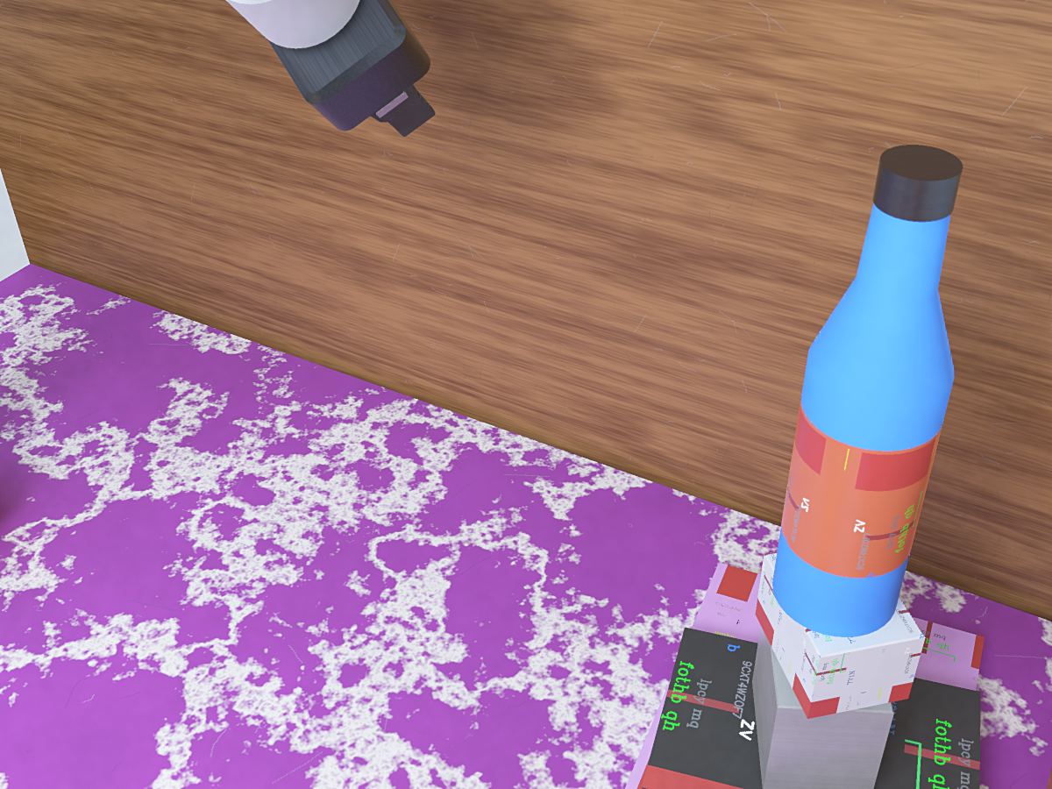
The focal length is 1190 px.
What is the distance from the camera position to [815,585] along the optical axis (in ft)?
1.806

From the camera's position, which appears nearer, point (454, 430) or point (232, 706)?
point (232, 706)

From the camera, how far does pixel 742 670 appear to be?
697 millimetres

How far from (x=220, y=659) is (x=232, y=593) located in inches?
2.16

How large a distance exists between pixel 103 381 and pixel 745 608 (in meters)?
0.547

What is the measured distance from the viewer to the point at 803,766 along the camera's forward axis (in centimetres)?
61.7

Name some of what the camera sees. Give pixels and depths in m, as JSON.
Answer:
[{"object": "bottle", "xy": [871, 409], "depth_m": 0.483}]

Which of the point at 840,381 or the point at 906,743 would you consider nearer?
the point at 840,381

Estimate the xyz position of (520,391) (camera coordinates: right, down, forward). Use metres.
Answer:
(-0.004, -0.002, 0.889)

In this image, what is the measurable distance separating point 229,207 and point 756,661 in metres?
0.541

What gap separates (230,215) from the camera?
37.24 inches

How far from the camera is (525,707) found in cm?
70.4

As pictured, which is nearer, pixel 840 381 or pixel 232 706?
pixel 840 381

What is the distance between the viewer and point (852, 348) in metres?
0.480

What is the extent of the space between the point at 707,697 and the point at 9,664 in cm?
42.5

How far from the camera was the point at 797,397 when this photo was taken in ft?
2.505

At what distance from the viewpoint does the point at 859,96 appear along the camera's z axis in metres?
0.635

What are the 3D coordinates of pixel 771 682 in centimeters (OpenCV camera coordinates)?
(12.6, 14.7, 61.2)
